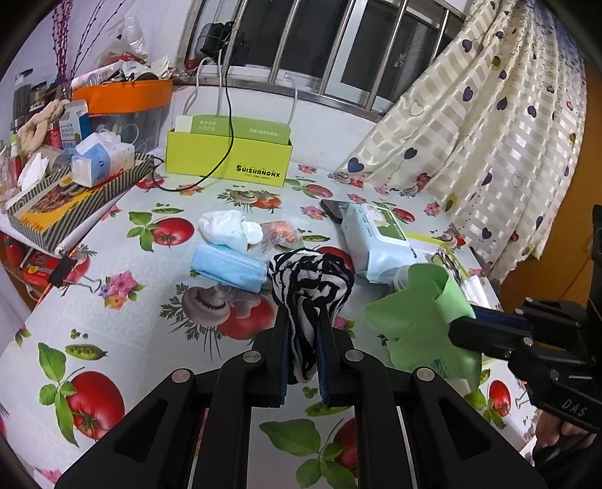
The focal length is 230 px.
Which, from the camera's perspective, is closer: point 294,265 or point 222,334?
point 294,265

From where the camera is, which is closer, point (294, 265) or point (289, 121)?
point (294, 265)

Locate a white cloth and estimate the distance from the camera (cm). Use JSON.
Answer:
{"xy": [229, 225], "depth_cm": 25.8}

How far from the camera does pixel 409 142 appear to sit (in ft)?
1.752

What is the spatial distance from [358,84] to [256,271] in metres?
0.655

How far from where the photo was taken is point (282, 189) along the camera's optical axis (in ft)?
1.609

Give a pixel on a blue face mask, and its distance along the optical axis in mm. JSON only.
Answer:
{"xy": [225, 269], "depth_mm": 245}

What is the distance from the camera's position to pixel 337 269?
131 mm

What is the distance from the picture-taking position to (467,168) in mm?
589

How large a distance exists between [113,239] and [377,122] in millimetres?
666

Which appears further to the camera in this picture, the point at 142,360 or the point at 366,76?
the point at 366,76

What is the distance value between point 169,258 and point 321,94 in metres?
0.563

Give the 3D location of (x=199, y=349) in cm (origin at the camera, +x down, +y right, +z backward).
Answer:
(8.9, -9.2, -18.6)

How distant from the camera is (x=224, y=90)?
19.52 inches

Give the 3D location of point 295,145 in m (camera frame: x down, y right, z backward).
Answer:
(-0.304, -0.012, -0.608)

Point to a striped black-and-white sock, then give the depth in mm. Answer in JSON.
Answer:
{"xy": [312, 278], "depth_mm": 119}

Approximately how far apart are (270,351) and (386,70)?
835mm

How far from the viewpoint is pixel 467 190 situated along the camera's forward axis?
59.3 centimetres

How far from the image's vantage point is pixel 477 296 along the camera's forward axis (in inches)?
11.31

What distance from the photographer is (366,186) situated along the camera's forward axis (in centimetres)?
66.9
